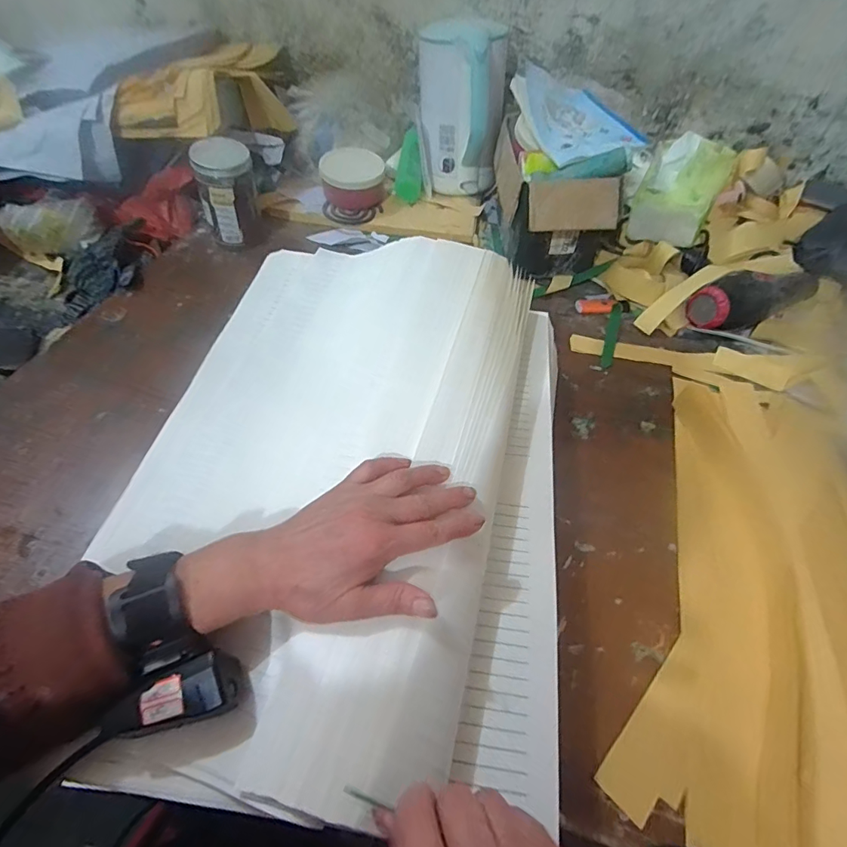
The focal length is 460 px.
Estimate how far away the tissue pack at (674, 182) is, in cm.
73.8
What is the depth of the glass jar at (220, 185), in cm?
70.2
